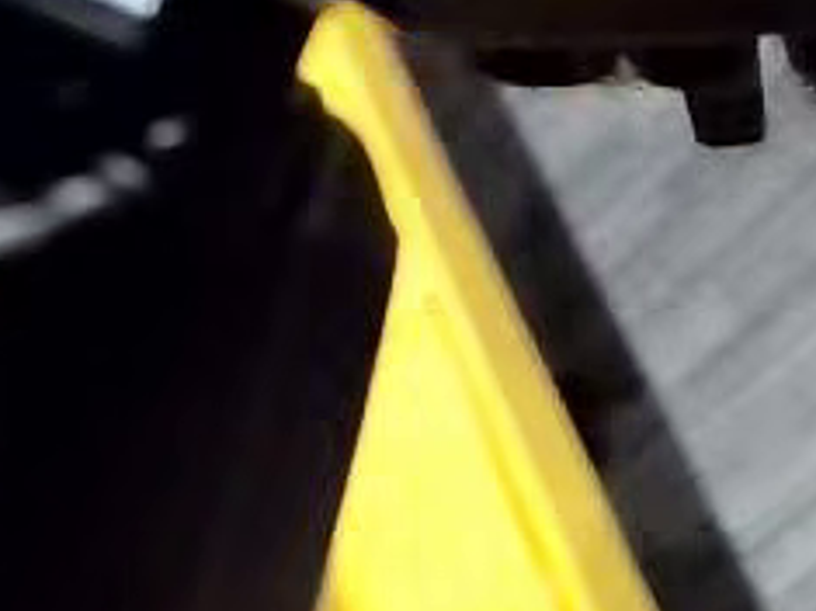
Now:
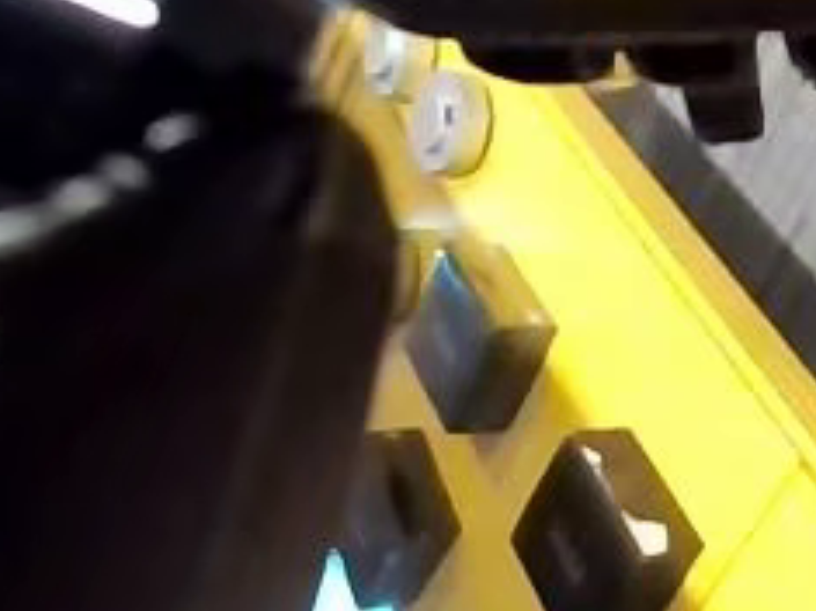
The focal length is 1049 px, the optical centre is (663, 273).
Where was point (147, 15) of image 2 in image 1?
moved
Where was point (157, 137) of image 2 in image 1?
on the gripper
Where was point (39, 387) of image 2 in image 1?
on the gripper
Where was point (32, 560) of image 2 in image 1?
on the gripper
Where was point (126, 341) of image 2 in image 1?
on the gripper
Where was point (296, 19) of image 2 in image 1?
on the gripper
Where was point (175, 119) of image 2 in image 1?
on the gripper
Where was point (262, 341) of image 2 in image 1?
on the gripper
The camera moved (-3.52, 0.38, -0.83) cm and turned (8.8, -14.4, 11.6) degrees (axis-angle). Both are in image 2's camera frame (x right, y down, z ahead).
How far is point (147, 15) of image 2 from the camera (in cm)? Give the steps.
Match in image 1: it moved, so can't triangulate
Depth ≈ 5.5 cm
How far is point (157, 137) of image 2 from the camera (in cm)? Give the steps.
Match in image 1: it moves with the camera, so can't triangulate
Depth ≈ 5.3 cm
